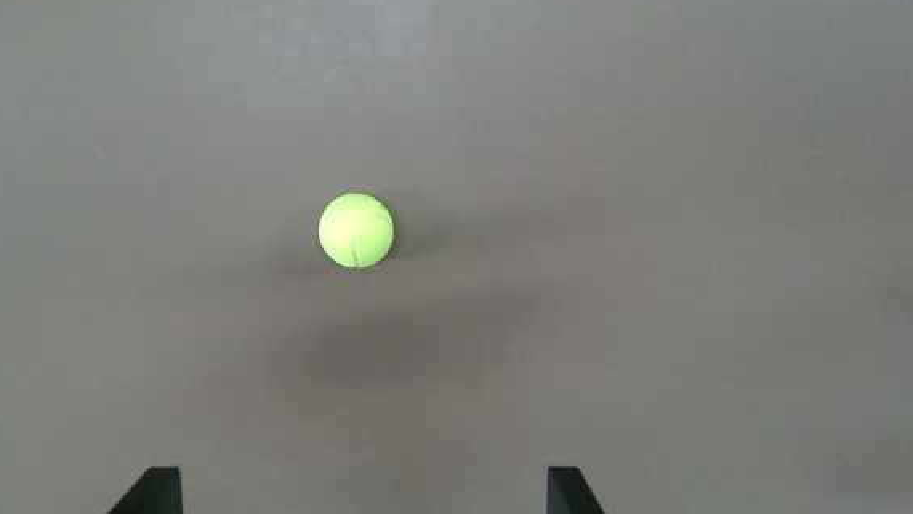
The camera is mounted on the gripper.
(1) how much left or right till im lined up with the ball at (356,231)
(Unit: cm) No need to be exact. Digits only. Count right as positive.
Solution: -3
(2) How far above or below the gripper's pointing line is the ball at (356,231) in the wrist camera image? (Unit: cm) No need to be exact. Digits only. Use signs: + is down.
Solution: -4
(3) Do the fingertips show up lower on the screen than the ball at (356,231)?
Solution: yes
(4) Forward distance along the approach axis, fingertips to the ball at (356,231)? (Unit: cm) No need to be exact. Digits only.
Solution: 37
